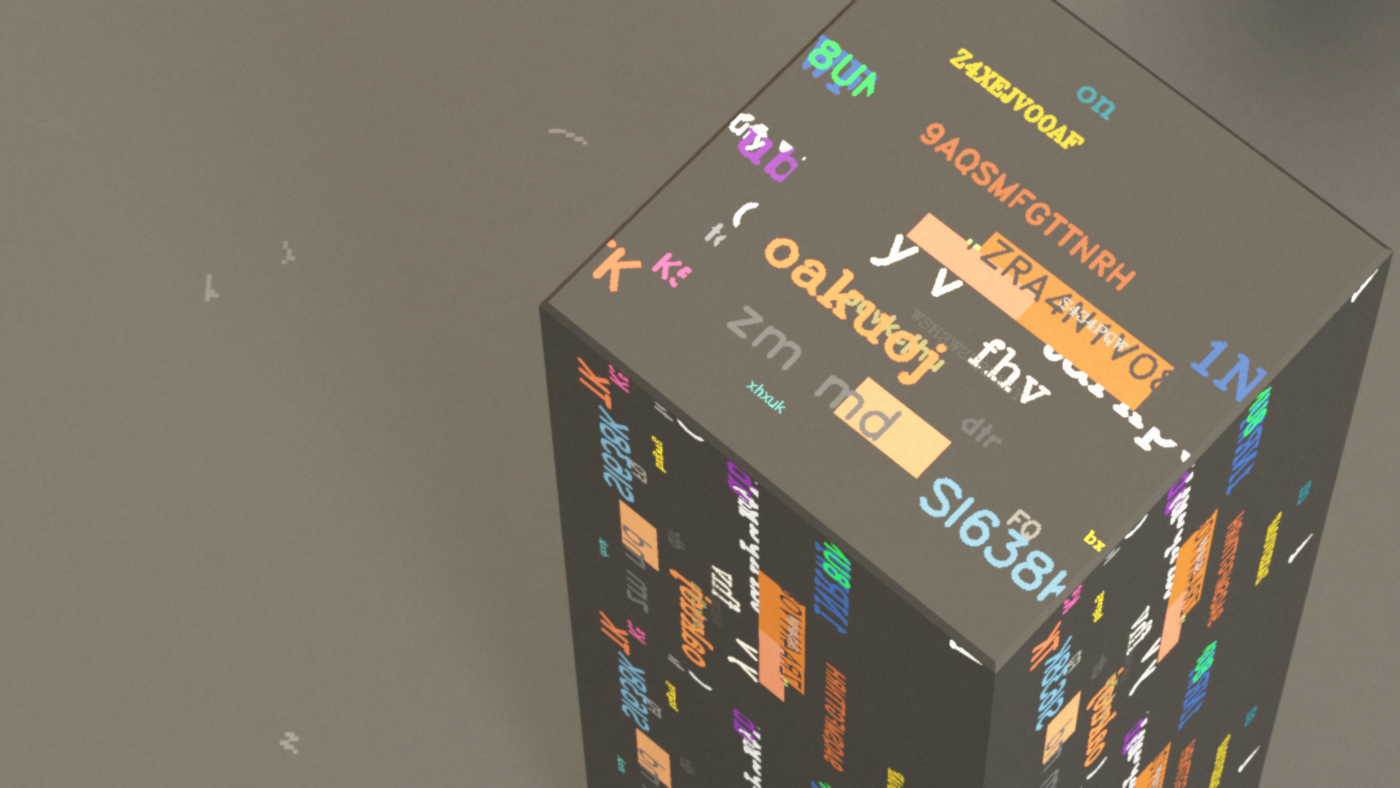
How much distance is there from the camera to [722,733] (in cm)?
60.9

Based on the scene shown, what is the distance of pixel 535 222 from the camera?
77.1 centimetres

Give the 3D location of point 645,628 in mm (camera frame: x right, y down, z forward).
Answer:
(-7, 30, 600)

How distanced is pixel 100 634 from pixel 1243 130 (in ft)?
0.682

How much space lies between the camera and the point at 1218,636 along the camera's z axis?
60.1 cm

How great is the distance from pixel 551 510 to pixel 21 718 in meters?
0.091

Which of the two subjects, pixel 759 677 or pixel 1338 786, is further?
pixel 1338 786

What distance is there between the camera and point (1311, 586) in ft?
2.424

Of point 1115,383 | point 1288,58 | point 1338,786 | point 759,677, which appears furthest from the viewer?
point 1288,58

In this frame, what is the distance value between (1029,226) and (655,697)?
10.7cm

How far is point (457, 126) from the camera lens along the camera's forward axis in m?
0.779

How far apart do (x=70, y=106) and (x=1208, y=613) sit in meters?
0.270

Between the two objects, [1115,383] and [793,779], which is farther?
[793,779]

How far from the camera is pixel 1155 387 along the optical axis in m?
0.533

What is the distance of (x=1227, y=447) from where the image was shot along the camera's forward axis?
538mm

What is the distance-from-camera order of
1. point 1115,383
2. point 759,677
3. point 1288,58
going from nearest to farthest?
point 1115,383 → point 759,677 → point 1288,58

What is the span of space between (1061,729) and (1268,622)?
0.222 feet

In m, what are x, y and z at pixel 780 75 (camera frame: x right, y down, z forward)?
(0.010, -0.038, 0.552)

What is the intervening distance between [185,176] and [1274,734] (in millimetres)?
204

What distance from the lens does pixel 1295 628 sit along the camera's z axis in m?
0.639

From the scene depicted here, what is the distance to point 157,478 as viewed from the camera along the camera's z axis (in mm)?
751

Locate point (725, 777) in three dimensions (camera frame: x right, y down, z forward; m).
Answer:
(0.003, 0.052, 0.623)
